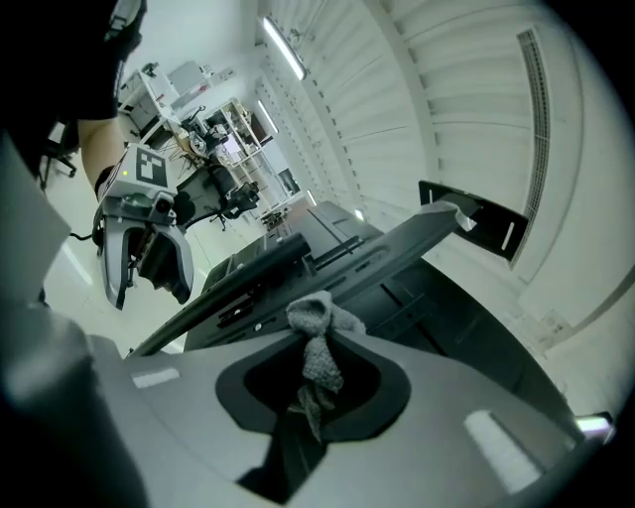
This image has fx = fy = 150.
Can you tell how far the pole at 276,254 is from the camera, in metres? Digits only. 0.27
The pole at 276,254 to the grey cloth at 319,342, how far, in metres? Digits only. 0.20
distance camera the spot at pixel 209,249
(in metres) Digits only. 2.38
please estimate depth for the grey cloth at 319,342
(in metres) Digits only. 0.09
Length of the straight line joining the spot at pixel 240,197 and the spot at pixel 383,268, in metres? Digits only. 3.39
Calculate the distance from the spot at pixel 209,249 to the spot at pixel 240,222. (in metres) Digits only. 2.26
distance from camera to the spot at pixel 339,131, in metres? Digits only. 2.12
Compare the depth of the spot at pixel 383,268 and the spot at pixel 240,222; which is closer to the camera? spot at pixel 383,268
